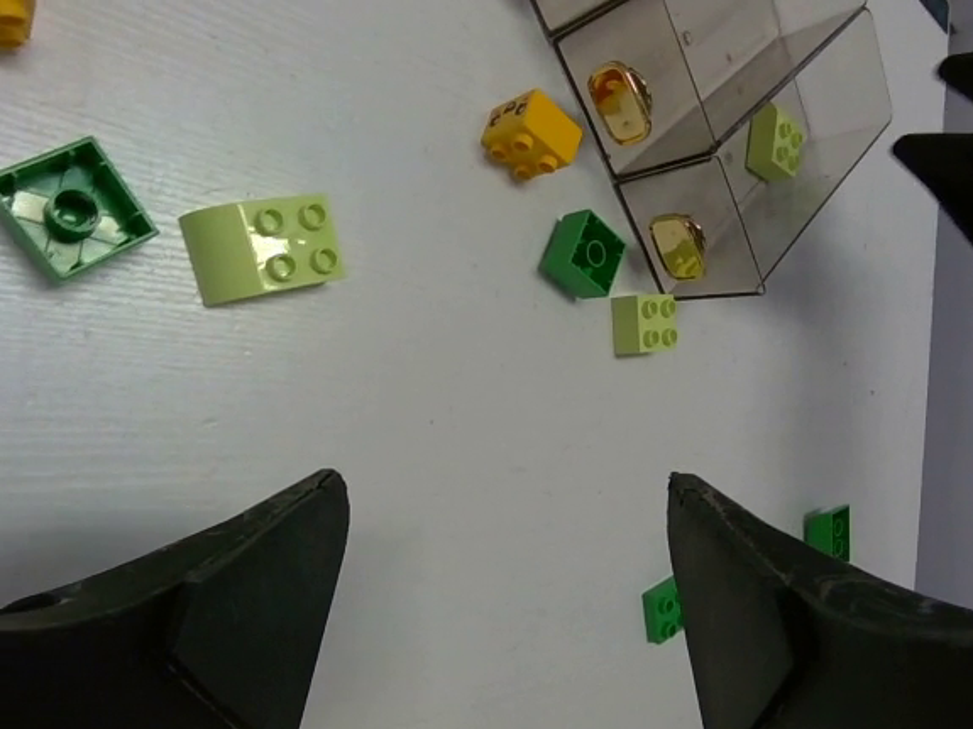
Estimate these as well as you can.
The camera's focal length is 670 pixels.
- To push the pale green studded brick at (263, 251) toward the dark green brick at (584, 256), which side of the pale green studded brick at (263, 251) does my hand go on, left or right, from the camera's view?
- Left
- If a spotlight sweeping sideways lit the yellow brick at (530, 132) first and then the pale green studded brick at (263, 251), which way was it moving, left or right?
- Left
